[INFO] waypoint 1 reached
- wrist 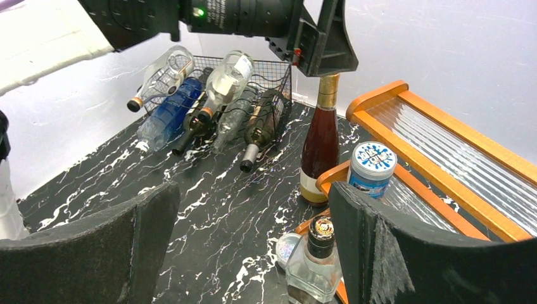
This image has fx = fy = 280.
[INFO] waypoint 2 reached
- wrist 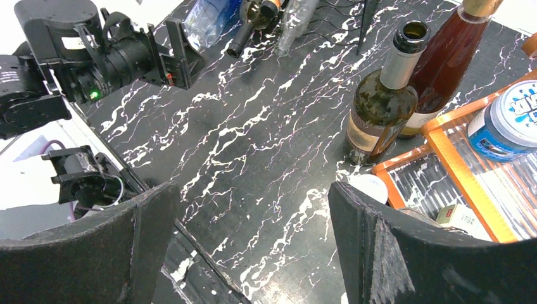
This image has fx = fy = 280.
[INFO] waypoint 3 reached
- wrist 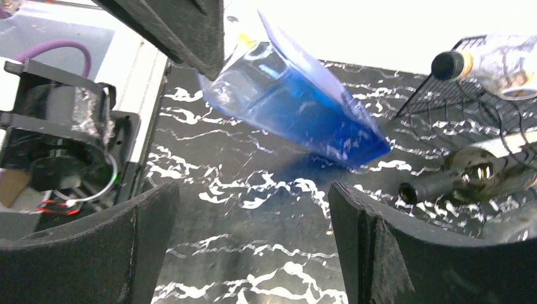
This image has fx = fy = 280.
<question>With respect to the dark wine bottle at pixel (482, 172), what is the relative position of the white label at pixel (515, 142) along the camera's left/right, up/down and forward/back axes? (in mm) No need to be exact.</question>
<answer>56 mm to the right, 38 mm up, 15 mm forward</answer>
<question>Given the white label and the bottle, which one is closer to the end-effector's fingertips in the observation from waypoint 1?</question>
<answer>the bottle</answer>
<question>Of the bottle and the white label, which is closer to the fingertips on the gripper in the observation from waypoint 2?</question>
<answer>the bottle</answer>
